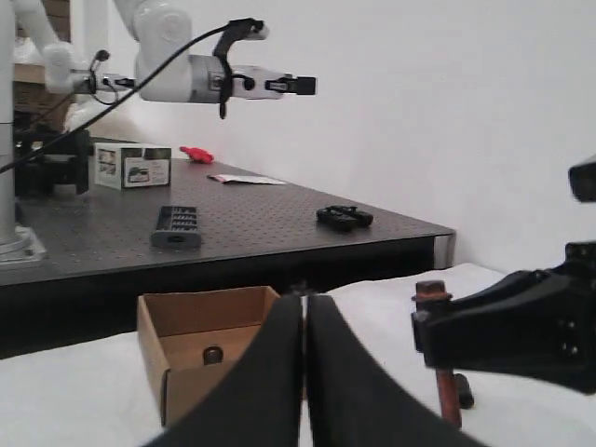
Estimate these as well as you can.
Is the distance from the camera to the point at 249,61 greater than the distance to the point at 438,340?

Yes.

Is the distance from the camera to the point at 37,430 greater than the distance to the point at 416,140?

No.

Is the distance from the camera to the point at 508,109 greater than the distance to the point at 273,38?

No.

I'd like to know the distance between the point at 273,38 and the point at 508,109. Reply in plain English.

Roughly 818 mm.

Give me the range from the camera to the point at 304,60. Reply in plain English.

Approximately 1320 mm.

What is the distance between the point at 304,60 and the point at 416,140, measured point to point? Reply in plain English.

Around 472 mm.

